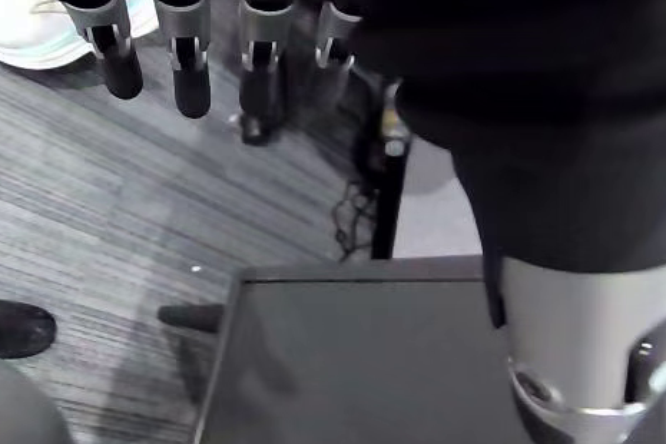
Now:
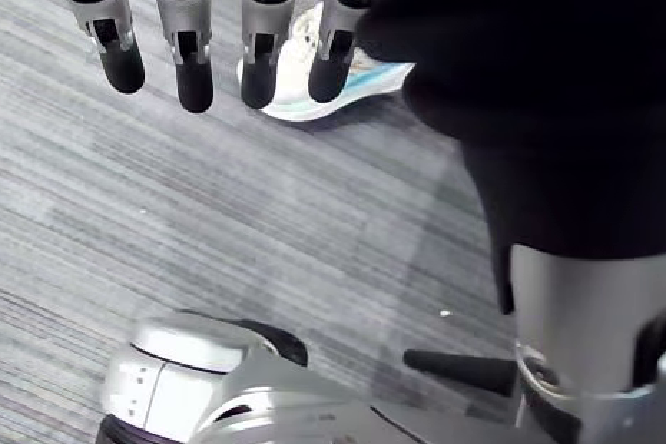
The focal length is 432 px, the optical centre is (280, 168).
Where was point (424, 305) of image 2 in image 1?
[178, 264]
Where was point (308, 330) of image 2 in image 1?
[58, 300]
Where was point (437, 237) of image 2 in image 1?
[190, 199]
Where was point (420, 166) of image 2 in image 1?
[176, 133]
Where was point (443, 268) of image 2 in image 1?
[201, 228]
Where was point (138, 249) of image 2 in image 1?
out of view
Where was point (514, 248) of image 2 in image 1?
on the gripper
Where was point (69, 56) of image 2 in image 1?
out of view
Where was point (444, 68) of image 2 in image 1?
on the gripper
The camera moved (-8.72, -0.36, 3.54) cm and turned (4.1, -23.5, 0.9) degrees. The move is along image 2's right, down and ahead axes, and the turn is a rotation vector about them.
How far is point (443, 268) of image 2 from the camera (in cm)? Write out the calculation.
Same point in image 1: (201, 228)
Lens distortion: small
Without the rotation = (201, 228) rotated by (-4.1, 23.5, -0.9) degrees = (382, 261)
Parallax in x = 382 - 443 = -61 px
Pixels from centre = 382 - 280 = 102 px
Depth = (focal length * move right - pixels from centre * move ahead) / parallax = (432 * (-8.72) - 102 * 3.54) / (-61) = (-3767.04 - 361.08) / (-61) = -4128.12 / (-61) = 67.7 cm
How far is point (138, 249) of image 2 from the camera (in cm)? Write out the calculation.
Same point in image 1: out of view, so can't triangulate
Estimated depth: about 61.2 cm
